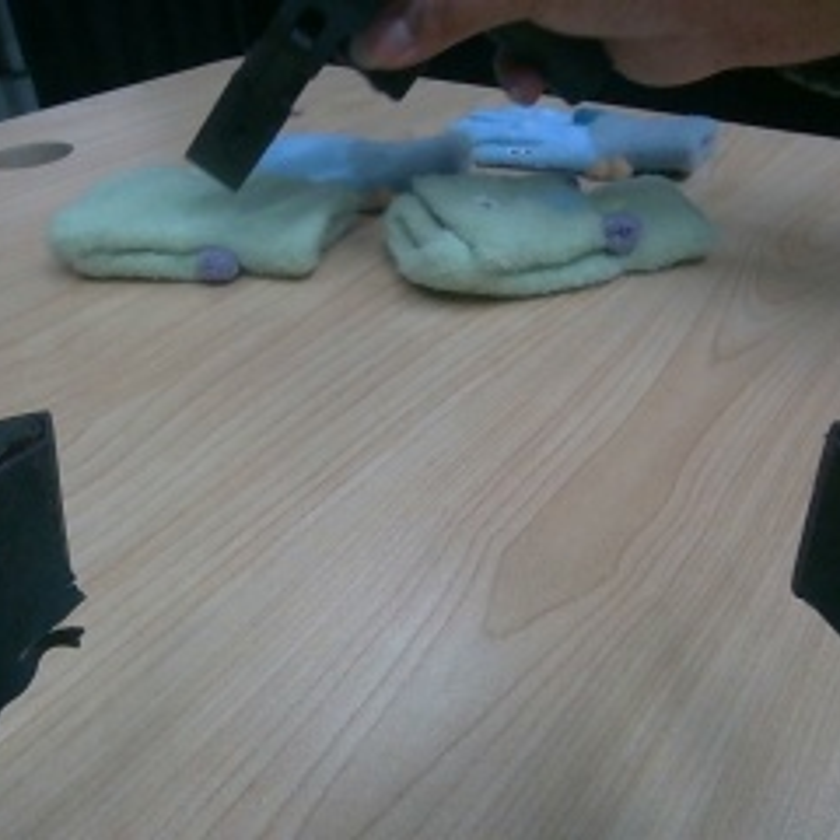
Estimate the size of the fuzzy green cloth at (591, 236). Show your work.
True span ≈ 12.0 cm
Edges: (390, 236), (712, 236)
Span in pixels = 712 - 390 = 322 px
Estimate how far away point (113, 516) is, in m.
0.190
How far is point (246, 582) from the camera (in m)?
0.170
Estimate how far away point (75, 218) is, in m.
0.293
